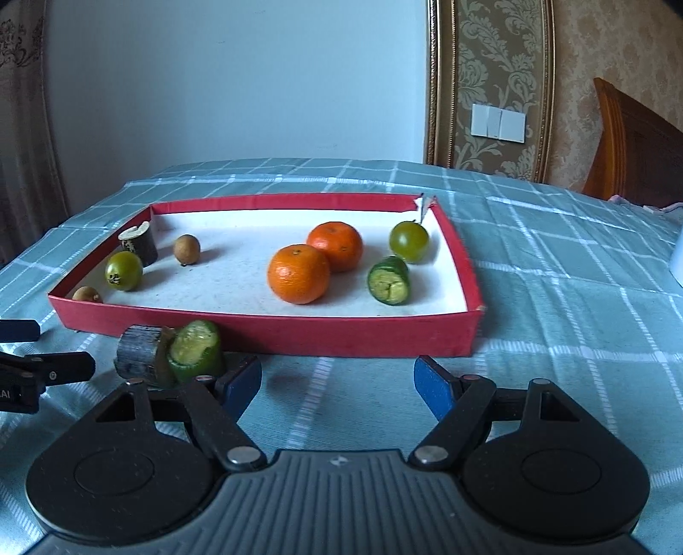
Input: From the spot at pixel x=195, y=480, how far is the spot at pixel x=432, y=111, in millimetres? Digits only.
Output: 843
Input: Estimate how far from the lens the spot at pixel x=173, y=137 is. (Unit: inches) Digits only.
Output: 30.9
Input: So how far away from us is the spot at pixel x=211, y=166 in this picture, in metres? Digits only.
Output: 0.625
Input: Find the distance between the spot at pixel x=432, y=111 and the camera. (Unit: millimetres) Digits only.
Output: 695
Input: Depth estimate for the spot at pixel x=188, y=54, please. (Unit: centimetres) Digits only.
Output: 65.1
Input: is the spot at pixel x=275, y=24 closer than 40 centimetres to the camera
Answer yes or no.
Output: No.
